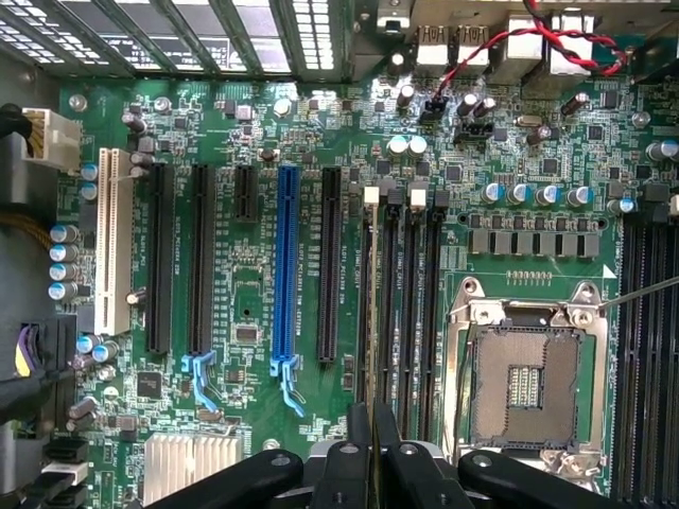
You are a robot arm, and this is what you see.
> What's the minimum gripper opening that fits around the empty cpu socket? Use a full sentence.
The estimated width of the empty cpu socket is 4.9 cm.
